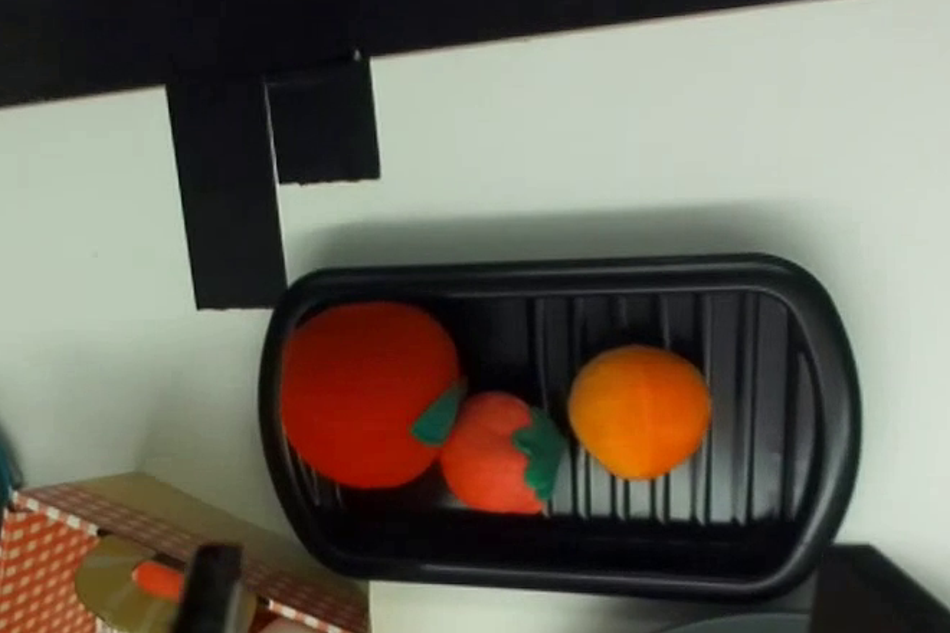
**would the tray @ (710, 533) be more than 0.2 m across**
No.

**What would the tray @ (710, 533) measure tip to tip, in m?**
0.261 m.

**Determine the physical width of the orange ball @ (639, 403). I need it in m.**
0.058 m.

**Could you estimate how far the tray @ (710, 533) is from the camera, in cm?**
48.2 cm.

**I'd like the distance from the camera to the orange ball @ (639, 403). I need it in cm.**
44.3 cm.

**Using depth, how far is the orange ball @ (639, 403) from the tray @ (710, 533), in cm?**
8.3 cm.

